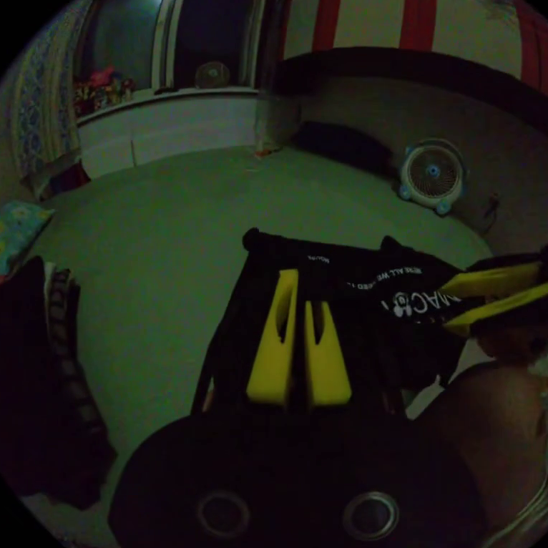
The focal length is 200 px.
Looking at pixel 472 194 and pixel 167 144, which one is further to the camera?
pixel 167 144

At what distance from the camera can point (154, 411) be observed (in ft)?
0.826

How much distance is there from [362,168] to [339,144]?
270 millimetres

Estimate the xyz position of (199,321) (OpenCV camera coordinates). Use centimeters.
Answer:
(-14.6, 9.0, 37.3)

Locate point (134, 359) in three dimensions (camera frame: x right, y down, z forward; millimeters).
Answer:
(-266, 152, 307)

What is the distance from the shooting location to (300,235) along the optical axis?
0.568 metres

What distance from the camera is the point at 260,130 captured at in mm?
1636

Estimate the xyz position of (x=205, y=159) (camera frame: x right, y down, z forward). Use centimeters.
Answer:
(-49.7, -80.0, 125.7)

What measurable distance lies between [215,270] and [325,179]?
78.1 cm

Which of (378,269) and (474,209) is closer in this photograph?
(378,269)

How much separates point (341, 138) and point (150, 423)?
175.3cm

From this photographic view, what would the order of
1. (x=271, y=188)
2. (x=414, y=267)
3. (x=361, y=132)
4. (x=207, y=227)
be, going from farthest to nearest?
(x=361, y=132), (x=271, y=188), (x=207, y=227), (x=414, y=267)

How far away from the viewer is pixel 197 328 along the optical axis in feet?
1.192

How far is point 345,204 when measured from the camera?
73.8 centimetres

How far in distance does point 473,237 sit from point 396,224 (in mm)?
517

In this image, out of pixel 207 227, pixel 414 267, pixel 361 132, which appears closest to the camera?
pixel 414 267

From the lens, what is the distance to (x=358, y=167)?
120.6 centimetres

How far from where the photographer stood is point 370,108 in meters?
1.049

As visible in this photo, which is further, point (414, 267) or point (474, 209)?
point (474, 209)

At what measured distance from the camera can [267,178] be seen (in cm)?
91.7

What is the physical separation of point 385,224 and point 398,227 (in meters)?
0.053

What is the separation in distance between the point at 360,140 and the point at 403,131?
31.8 cm

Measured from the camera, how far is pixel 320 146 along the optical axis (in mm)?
1377
